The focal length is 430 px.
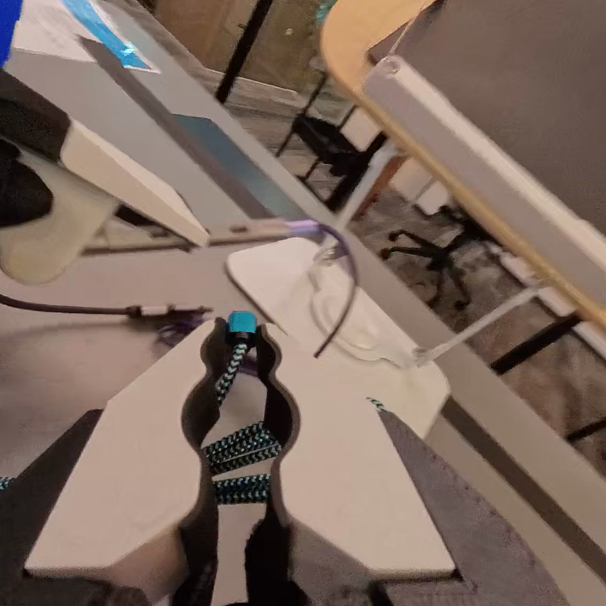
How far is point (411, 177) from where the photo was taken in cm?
403.7

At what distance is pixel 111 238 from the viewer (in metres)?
0.173

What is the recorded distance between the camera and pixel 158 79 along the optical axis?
58.4 cm

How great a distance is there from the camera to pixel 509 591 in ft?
0.196

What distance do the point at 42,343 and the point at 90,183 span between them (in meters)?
0.111

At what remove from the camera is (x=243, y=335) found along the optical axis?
13.7 centimetres

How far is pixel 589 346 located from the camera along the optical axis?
4.280 meters

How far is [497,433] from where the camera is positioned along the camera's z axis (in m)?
0.459

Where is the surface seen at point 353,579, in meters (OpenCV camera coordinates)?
(0.007, 0.042, 0.060)

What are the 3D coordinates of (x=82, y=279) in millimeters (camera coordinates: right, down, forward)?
(-144, -13, 265)

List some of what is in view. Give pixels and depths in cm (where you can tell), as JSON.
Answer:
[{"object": "teal usb-c plug", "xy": [239, 321], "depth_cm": 14.1}, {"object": "black cable", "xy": [63, 308]}, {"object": "hub", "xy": [251, 234], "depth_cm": 19.9}]

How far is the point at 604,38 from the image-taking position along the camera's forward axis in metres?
0.350
